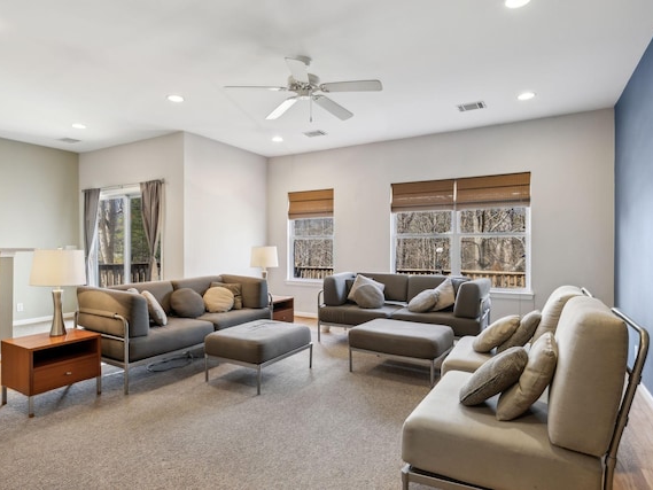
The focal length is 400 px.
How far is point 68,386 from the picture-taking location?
11.0 feet

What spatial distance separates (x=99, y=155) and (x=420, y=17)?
601 centimetres

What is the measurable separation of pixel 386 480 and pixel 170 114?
15.2 ft

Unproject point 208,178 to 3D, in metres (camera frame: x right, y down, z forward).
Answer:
(-1.81, -1.02, 6.09)

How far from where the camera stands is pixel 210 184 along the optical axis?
6.13 metres

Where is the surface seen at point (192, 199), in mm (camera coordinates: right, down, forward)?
(-1957, -669, 5789)

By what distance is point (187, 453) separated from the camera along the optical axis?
2465 millimetres

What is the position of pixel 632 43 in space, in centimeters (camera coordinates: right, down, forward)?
(250, -165, 330)

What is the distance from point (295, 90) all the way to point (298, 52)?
35cm

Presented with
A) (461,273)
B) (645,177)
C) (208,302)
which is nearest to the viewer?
(645,177)

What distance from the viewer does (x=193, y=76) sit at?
153 inches

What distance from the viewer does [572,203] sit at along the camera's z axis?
509 centimetres

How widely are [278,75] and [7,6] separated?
2089 millimetres

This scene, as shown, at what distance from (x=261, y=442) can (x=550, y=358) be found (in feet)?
6.00

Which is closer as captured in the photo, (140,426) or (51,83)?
(140,426)

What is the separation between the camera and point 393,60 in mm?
3608

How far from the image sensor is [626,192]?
427cm

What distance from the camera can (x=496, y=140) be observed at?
5.52 m

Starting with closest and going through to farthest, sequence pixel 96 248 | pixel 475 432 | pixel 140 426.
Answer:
1. pixel 475 432
2. pixel 140 426
3. pixel 96 248

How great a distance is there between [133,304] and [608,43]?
4.57m

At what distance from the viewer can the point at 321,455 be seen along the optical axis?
97.3 inches

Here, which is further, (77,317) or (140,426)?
(77,317)

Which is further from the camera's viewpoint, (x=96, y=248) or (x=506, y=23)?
(x=96, y=248)
